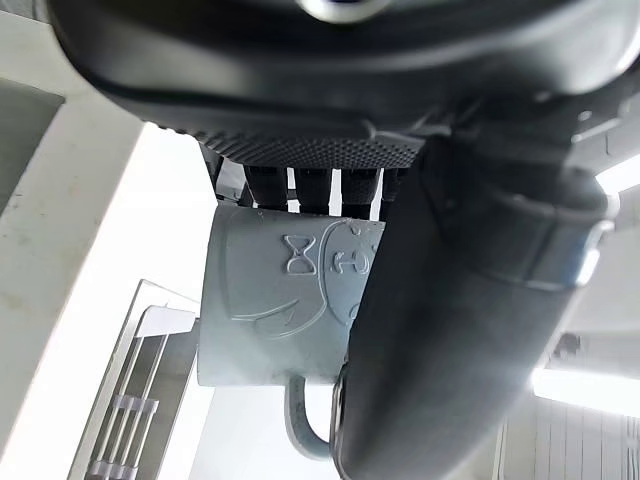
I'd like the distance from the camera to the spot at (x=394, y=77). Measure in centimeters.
4.2 centimeters
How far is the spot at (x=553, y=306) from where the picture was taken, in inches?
1.8 inches
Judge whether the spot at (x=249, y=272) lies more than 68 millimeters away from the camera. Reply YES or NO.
YES
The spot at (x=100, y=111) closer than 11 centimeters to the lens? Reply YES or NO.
NO
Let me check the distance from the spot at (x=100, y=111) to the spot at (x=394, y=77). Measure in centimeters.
24.5 centimeters
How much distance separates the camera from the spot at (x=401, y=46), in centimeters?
3.8 centimeters
